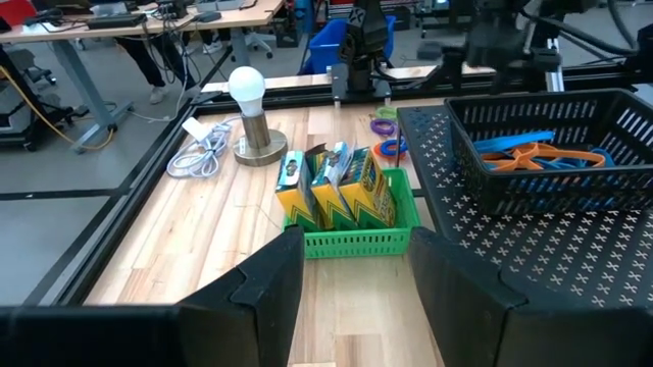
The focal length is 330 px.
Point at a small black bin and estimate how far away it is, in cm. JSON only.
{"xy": [597, 118], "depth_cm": 29.5}
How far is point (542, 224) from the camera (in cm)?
24.5
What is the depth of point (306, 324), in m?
0.342
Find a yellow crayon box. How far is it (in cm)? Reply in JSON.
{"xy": [365, 193], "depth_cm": 36.8}
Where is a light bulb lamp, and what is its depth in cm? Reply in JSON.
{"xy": [259, 147], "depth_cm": 57.6}
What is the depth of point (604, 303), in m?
0.196
